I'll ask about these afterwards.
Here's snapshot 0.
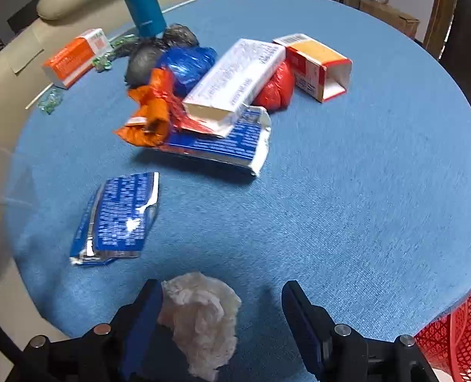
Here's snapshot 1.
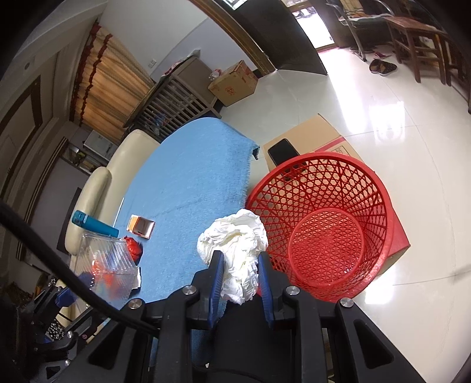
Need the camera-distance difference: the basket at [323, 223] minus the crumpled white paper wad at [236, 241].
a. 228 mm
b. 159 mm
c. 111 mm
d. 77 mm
a
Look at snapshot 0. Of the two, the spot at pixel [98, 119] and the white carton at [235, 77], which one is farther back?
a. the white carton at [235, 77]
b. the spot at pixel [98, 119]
b
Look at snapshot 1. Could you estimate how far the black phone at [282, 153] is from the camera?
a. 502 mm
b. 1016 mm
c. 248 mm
a
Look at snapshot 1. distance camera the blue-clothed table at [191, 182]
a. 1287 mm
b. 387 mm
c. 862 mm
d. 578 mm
b
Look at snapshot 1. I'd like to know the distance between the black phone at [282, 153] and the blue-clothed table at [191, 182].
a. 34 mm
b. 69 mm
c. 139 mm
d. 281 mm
d
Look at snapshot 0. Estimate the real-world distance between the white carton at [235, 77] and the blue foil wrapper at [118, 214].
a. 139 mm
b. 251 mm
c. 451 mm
a
